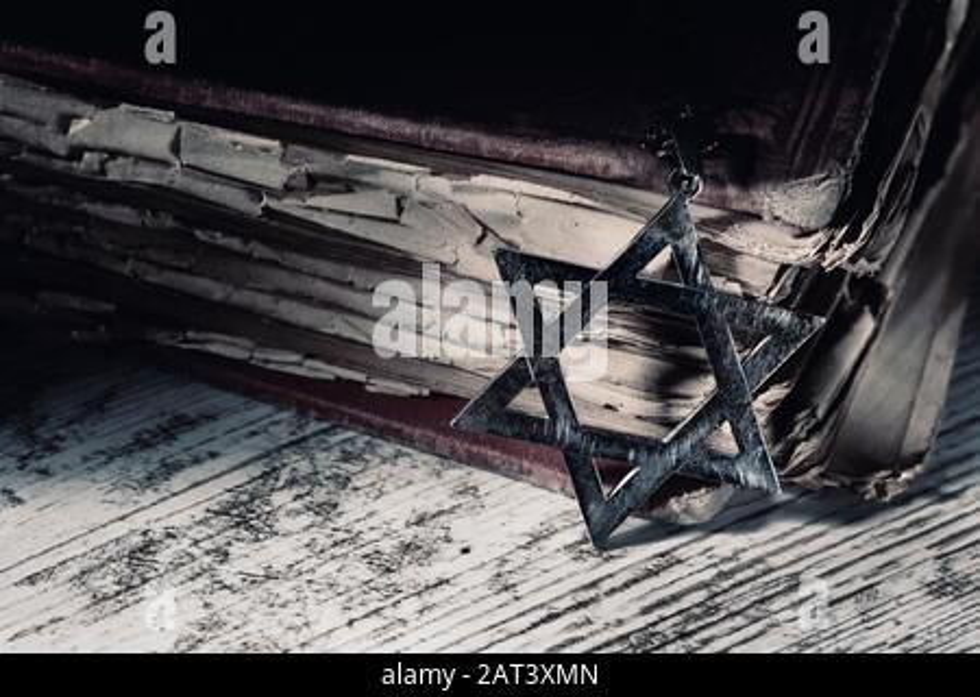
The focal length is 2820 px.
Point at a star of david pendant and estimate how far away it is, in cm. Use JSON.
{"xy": [654, 297], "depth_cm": 32.5}
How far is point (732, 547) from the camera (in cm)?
33.4
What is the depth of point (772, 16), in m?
0.32
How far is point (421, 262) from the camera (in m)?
0.35
